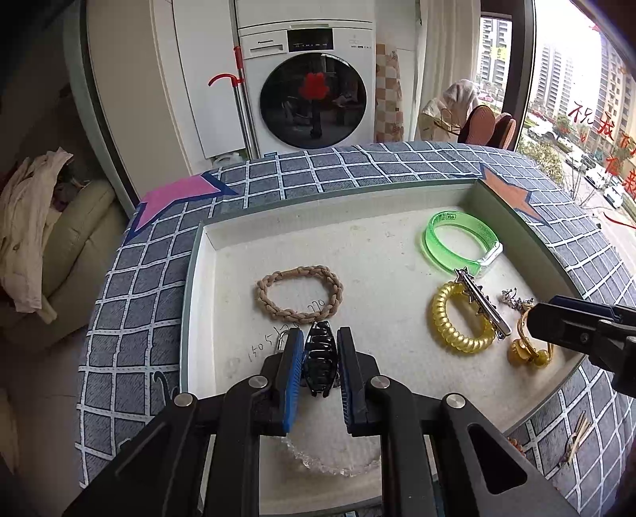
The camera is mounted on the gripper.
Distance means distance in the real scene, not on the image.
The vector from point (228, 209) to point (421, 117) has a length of 89.3 cm.
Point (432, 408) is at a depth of 6.8 cm.
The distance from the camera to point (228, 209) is 25.7 cm.
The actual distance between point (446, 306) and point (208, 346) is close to 16.8 cm.
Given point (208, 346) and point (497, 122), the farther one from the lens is point (497, 122).
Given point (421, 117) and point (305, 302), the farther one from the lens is point (421, 117).
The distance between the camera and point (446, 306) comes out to 15.9 cm.
